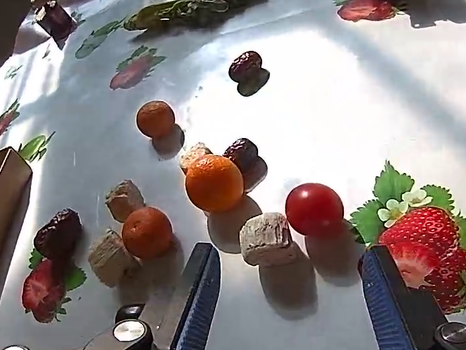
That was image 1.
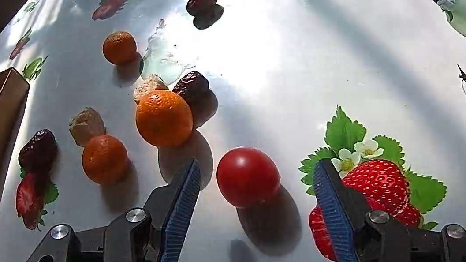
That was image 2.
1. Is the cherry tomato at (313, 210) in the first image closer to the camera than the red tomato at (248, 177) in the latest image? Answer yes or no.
no
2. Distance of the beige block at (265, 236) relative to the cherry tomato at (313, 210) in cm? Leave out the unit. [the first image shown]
2.7
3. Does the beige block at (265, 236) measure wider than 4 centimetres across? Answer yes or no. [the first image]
no
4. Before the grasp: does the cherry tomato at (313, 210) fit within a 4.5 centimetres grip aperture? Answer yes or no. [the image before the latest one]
yes
